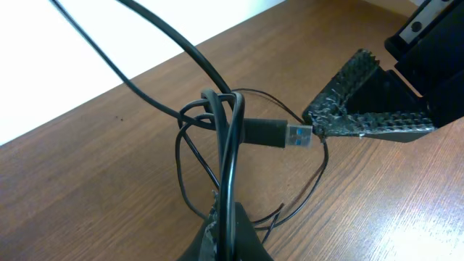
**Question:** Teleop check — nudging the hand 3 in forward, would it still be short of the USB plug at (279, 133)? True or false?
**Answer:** false

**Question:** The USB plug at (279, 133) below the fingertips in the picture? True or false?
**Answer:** false

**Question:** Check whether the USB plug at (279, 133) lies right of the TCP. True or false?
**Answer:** true

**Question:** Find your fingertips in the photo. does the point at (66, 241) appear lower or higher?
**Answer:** lower

